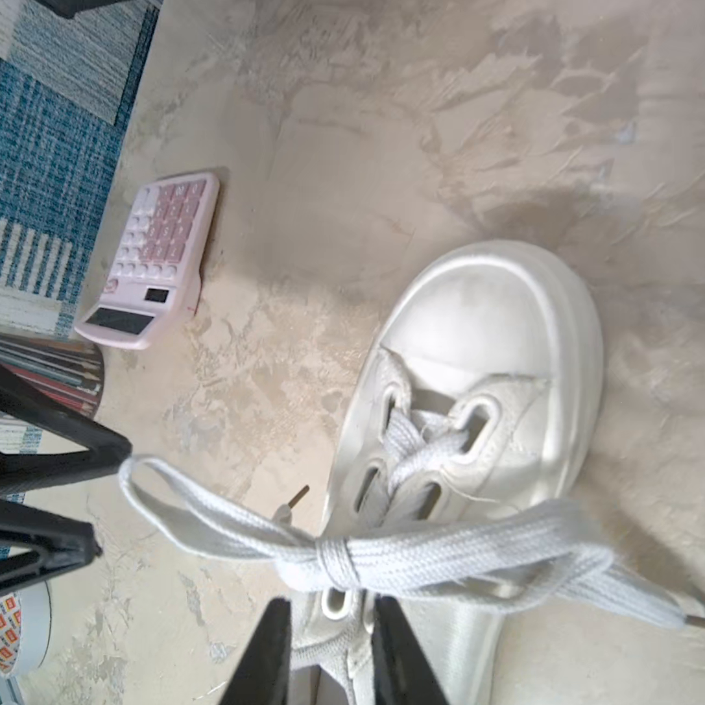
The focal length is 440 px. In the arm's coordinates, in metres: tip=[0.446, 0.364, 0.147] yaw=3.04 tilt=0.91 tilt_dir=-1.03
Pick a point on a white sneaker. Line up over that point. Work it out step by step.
White sneaker: at (453, 530)
Going straight down, the gripper lands at: (432, 582)
Gap right in the picture ~ 0.007 m
Gap up in the picture ~ 0.015 m
Picture right, in the arm's axes = (cos(yaw), sin(yaw)) = (cos(3.04), sin(3.04)) = (-0.995, 0.101)
Picture up, in the arm's axes = (-sin(yaw), cos(yaw)) = (-0.101, -0.995)
Move = gap right * picture right + gap up * picture up = 0.007 * (-0.995, 0.101) + 0.015 * (-0.101, -0.995) = (-0.008, -0.014) m
Goal = tip + move = (0.446, 0.364) + (-0.008, -0.014) = (0.438, 0.350) m
Distance to move = sqrt((-0.008)**2 + (-0.014)**2) = 0.016 m
Lined up before the move (within 0.02 m)? 0.016 < 0.02, so yes
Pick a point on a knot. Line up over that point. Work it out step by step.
Knot: at (336, 565)
Going straight down, the gripper lands at: (432, 582)
Gap right in the picture ~ -0.030 m
Gap up in the picture ~ 0.003 m
Picture right, in the arm's axes = (cos(yaw), sin(yaw)) = (cos(3.04), sin(3.04)) = (-0.995, 0.101)
Picture up, in the arm's axes = (-sin(yaw), cos(yaw)) = (-0.101, -0.995)
Move = gap right * picture right + gap up * picture up = -0.030 * (-0.995, 0.101) + 0.003 * (-0.101, -0.995) = (0.030, -0.006) m
Goal = tip + move = (0.446, 0.364) + (0.030, -0.006) = (0.476, 0.358) m
Distance to move = sqrt(0.030**2 + (-0.006)**2) = 0.031 m
Lined up before the move (within 0.02 m)? 0.031 >= 0.02, so no
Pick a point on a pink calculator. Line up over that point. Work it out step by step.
Pink calculator: at (151, 292)
Going straight down, the gripper lands at: (432, 582)
Gap right in the picture ~ -0.251 m
Gap up in the picture ~ 0.167 m
Picture right, in the arm's axes = (cos(yaw), sin(yaw)) = (cos(3.04), sin(3.04)) = (-0.995, 0.101)
Picture up, in the arm's axes = (-sin(yaw), cos(yaw)) = (-0.101, -0.995)
Move = gap right * picture right + gap up * picture up = -0.251 * (-0.995, 0.101) + 0.167 * (-0.101, -0.995) = (0.233, -0.192) m
Goal = tip + move = (0.446, 0.364) + (0.233, -0.192) = (0.679, 0.172) m
Distance to move = sqrt(0.233**2 + (-0.192)**2) = 0.302 m
Lined up before the move (within 0.02 m)? 0.302 >= 0.02, so no
